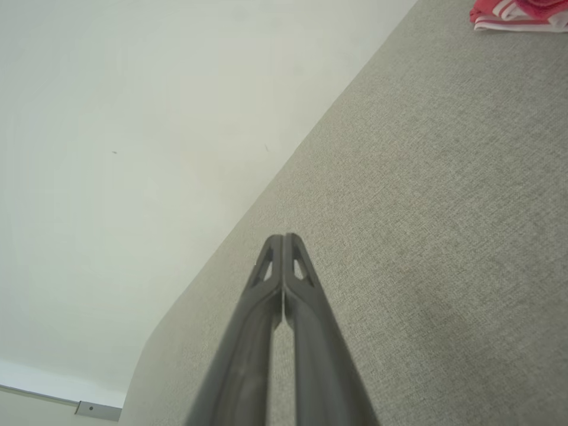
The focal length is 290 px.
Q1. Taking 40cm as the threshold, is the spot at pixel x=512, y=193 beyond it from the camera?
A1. no

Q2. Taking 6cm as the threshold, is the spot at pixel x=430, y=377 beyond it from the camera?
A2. yes

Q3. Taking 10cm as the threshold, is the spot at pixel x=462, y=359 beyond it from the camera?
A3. yes

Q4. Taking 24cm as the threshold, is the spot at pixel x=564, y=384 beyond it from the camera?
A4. no

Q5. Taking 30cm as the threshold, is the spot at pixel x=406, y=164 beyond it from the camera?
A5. no

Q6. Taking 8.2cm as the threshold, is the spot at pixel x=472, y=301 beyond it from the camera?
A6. yes

